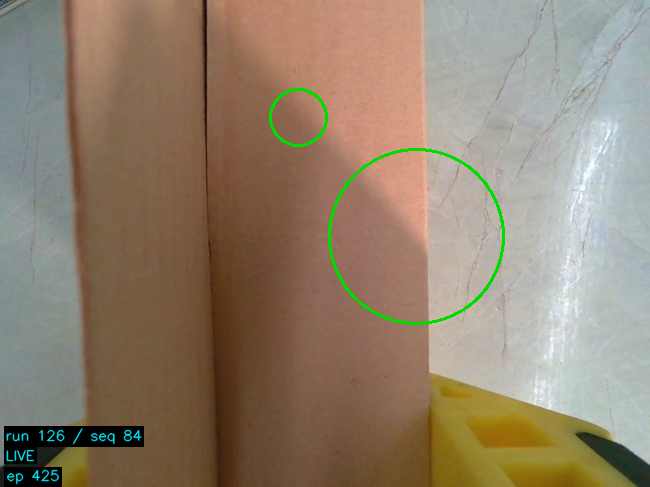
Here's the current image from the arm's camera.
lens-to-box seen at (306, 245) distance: 6.9 centimeters
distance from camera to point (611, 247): 16.3 centimeters
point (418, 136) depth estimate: 7.0 centimeters
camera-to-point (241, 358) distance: 7.0 centimeters
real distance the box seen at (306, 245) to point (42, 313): 18.6 centimeters
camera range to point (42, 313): 19.4 centimeters
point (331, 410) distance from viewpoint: 7.0 centimeters
